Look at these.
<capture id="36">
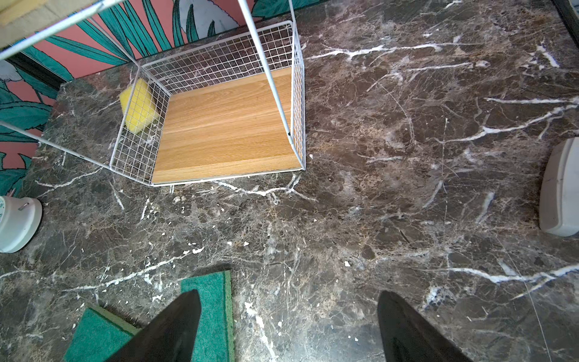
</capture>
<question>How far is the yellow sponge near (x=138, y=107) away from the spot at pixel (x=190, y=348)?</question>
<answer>51.4cm</answer>
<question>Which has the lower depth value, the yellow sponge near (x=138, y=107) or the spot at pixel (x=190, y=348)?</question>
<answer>The spot at pixel (x=190, y=348)</answer>
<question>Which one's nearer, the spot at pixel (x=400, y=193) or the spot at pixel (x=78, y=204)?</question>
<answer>The spot at pixel (x=400, y=193)</answer>
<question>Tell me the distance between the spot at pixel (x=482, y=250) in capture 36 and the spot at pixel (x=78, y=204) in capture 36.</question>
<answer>71.2cm</answer>
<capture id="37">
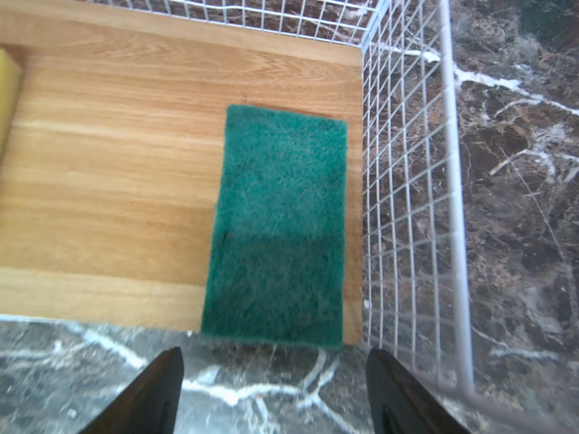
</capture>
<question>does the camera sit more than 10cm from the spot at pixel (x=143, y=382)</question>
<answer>No</answer>
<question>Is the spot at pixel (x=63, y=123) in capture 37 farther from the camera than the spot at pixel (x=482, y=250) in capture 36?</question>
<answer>No</answer>
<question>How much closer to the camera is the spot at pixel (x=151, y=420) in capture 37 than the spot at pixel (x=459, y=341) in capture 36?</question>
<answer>15.0cm</answer>
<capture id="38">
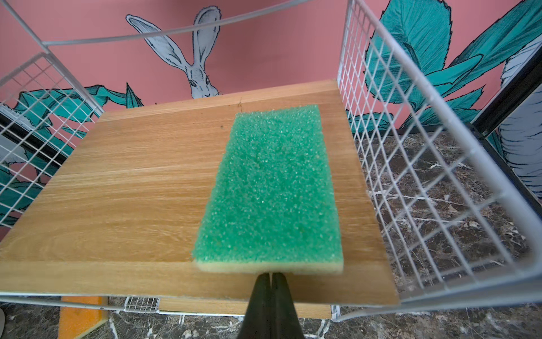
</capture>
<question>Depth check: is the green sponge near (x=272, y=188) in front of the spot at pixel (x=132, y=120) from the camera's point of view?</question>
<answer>Yes</answer>
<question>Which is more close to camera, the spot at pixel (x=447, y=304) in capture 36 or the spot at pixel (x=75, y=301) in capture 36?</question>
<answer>The spot at pixel (x=447, y=304) in capture 36</answer>
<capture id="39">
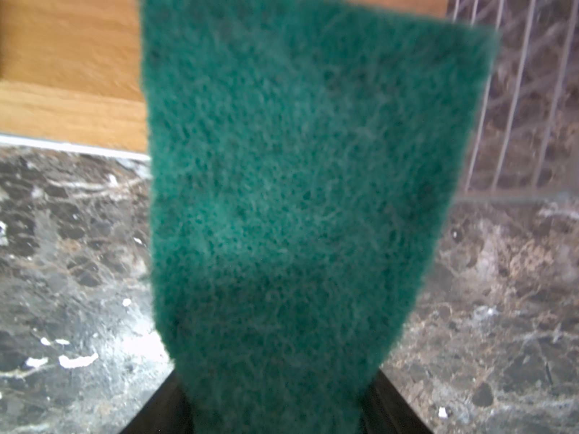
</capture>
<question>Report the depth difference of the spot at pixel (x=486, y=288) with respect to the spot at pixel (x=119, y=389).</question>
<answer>3.1cm</answer>
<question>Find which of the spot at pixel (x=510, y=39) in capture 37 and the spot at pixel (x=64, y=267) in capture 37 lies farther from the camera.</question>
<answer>The spot at pixel (x=510, y=39) in capture 37</answer>
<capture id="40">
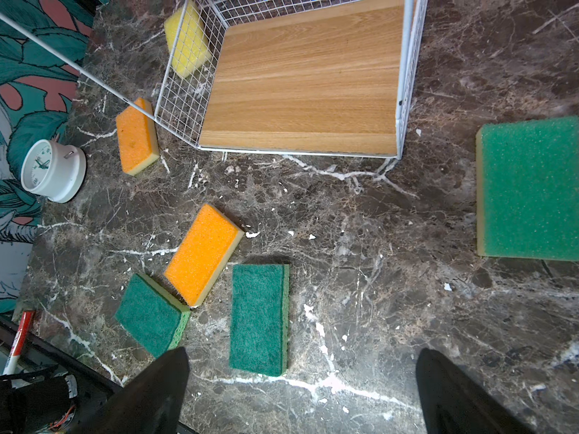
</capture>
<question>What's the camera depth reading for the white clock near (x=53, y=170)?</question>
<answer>48.0cm</answer>
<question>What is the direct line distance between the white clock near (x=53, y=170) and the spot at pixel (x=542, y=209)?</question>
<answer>72.2cm</answer>
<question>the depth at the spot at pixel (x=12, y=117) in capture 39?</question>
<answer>10.7cm</answer>
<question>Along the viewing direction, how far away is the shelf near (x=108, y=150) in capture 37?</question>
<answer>14.0cm</answer>
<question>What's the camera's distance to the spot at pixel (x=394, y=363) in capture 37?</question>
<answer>8.6cm</answer>
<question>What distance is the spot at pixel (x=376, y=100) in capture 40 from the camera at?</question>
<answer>28.5cm</answer>
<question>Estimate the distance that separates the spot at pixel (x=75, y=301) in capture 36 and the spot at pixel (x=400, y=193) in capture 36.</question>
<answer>57.7cm</answer>
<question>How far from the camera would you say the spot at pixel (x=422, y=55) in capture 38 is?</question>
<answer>37.6cm</answer>
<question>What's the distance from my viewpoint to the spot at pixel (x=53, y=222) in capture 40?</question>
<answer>54.1cm</answer>
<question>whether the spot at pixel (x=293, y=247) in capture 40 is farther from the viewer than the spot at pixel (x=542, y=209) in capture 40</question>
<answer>Yes</answer>
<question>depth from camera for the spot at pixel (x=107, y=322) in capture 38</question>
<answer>33.8cm</answer>
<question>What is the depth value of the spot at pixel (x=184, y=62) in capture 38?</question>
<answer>39.3cm</answer>
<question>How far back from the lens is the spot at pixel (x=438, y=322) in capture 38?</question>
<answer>27.6cm</answer>
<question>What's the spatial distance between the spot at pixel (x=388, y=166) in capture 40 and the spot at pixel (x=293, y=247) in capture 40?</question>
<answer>14.5cm</answer>
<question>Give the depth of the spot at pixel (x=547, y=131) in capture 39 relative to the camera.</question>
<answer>16.5cm</answer>
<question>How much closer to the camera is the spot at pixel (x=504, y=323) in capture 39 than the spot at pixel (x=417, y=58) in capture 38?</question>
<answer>20.8cm</answer>
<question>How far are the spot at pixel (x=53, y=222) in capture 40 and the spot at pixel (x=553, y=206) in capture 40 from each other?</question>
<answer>80.5cm</answer>
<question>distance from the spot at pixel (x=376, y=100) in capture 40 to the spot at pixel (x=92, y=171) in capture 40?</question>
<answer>55.3cm</answer>
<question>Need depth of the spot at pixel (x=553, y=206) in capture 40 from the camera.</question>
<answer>19.7cm</answer>
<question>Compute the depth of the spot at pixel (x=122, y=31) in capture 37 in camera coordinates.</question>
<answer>16.0cm</answer>
